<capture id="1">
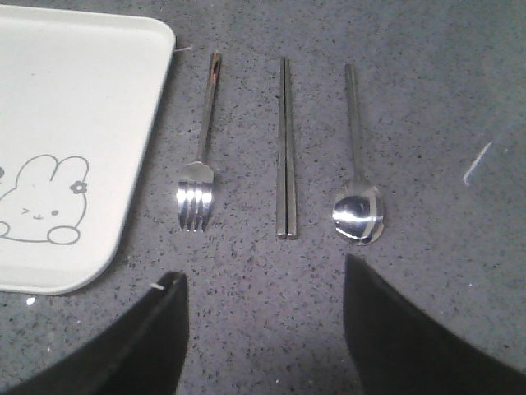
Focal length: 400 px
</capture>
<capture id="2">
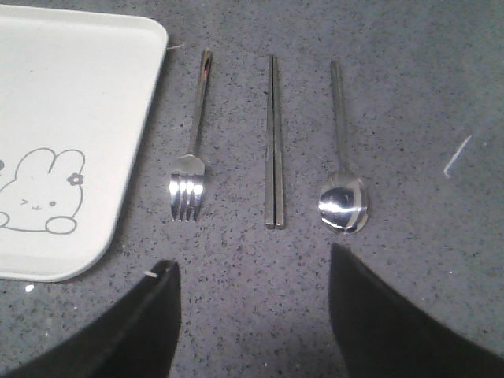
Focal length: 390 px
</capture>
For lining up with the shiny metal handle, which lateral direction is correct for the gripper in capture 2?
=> right
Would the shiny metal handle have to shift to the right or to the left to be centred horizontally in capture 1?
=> left
